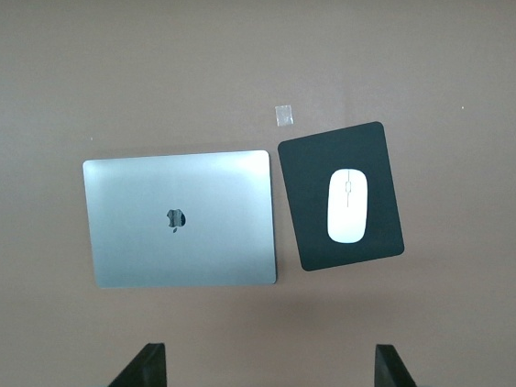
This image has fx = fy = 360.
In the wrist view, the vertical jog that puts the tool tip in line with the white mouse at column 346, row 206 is 5 cm up.
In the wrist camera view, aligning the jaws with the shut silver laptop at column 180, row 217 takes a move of 17 cm to the left and 3 cm up.
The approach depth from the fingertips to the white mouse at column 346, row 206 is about 39 cm.
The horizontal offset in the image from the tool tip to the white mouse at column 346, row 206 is 9 cm to the right.
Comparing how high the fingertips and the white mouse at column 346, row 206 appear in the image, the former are lower.
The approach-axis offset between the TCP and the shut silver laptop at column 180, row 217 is 40 cm.
